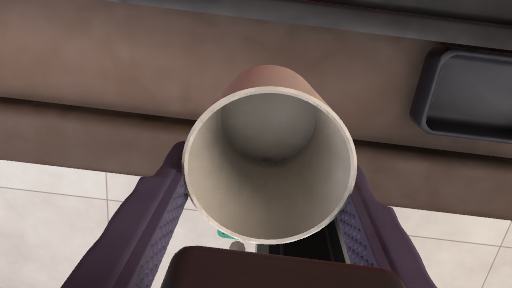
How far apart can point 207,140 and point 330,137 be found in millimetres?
55

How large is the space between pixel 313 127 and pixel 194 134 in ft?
0.27

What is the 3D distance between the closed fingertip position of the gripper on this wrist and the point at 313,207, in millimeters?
30

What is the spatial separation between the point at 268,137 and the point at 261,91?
7.6 centimetres

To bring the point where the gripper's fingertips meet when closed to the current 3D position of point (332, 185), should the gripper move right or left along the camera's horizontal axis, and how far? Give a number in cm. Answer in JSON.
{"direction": "right", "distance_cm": 2.7}

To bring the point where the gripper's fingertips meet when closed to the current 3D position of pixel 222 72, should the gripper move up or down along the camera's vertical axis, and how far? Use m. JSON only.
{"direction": "up", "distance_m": 0.065}

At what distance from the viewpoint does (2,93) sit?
11.44 inches

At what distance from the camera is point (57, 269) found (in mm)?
1359

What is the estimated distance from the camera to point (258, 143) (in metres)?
0.20

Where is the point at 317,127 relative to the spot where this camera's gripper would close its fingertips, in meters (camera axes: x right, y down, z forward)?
(0.027, -0.019, 0.018)

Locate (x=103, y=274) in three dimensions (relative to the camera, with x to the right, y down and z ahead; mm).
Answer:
(-35, 30, 84)

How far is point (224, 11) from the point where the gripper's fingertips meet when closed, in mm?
114

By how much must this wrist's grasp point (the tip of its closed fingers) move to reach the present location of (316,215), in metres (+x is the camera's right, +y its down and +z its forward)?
(0.020, 0.018, -0.021)

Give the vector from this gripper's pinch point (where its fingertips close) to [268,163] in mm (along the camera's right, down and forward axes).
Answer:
(2, 0, 32)

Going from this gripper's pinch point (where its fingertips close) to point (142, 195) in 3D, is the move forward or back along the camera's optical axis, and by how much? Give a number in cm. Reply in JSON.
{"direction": "back", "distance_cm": 5.0}

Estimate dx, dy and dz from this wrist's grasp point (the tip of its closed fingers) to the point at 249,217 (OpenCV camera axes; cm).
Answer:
(-0.7, 2.1, -1.2)

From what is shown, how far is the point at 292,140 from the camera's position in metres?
0.20

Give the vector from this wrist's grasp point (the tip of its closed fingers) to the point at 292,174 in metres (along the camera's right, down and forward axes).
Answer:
(0.014, 0.004, 0.015)

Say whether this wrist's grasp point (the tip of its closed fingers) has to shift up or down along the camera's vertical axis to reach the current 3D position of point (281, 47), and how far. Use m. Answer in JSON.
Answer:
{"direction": "up", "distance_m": 0.082}
